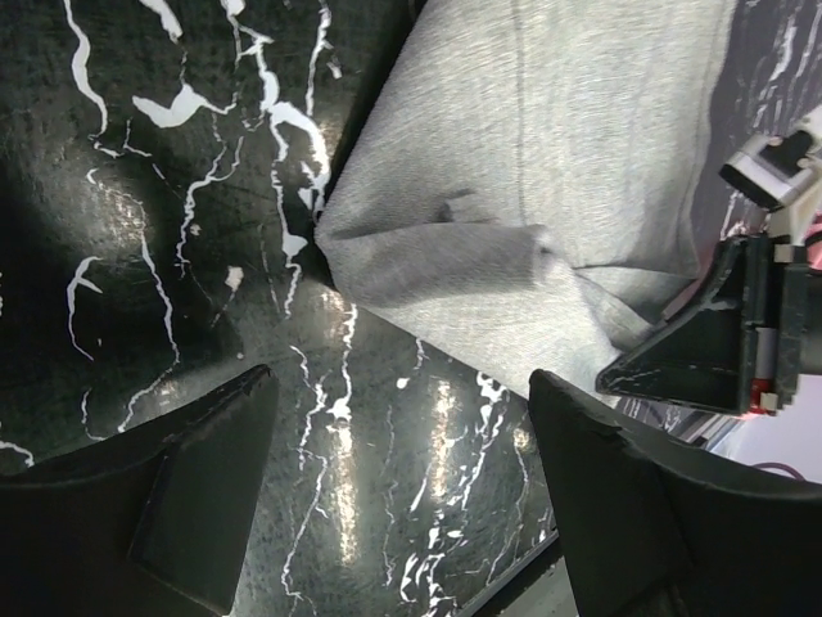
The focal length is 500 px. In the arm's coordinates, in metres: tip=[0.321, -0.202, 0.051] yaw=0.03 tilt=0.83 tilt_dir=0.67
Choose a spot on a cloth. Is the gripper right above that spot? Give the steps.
Cloth: pixel (506, 215)
Spot straight below the gripper: (328, 330)
Gap right in the image ≈ 0.090 m
Gap up in the image ≈ 0.030 m
Image right, in the arm's axes = (cos(yaw), sin(yaw)) = (cos(0.03), sin(0.03)) = (1.000, 0.030)
Image up, in the arm's axes = (-sin(yaw), cos(yaw)) = (-0.030, 1.000)
Move = gap right × image right + gap up × image up = 0.090 × (1.000, 0.030) + 0.030 × (-0.030, 1.000) = (0.089, 0.033) m
Target = tip + move = (0.321, -0.202) + (0.089, 0.033) = (0.410, -0.169) m
Distance to move = √(0.089² + 0.033²) = 0.095 m
Lined up (within 0.02 m)? 0.095 ≥ 0.02, so no
